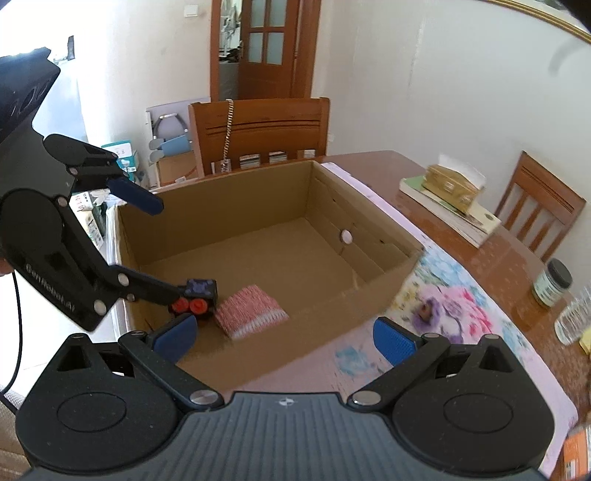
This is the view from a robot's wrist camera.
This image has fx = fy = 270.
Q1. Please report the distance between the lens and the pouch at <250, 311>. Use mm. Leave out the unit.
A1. 282

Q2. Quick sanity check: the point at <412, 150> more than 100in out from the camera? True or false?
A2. false

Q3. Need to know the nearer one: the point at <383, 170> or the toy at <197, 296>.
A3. toy at <197, 296>

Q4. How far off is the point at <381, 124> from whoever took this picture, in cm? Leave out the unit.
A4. 154

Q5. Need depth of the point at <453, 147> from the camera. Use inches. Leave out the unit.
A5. 46

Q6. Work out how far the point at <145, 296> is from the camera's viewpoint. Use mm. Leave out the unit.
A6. 148

